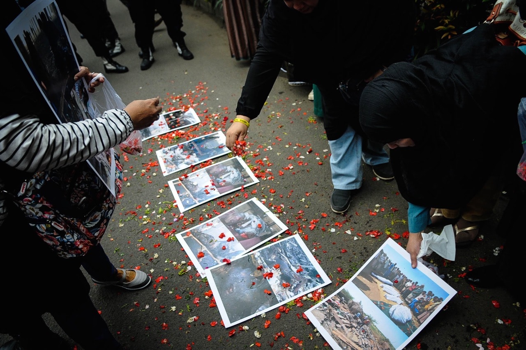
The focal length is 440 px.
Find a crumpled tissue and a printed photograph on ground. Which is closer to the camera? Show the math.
Crumpled tissue: pixel (439, 243), depth ≈ 139.0 cm
Printed photograph on ground: pixel (265, 280), depth ≈ 171.8 cm
Compare the depths: 139.0 < 171.8
Closer to the camera: crumpled tissue
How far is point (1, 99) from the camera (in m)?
0.979
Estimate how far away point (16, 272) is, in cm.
116.3
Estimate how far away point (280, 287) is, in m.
1.683
